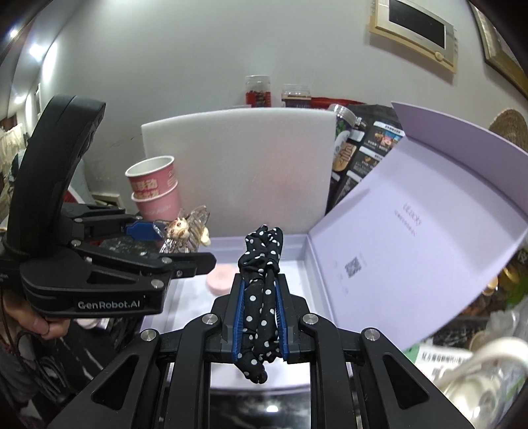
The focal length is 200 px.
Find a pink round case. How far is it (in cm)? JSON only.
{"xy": [219, 280], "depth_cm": 29.1}
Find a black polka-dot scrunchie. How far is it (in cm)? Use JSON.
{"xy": [261, 280], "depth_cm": 10.9}
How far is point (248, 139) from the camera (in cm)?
26.0
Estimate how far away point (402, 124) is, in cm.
20.8
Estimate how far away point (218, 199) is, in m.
0.331
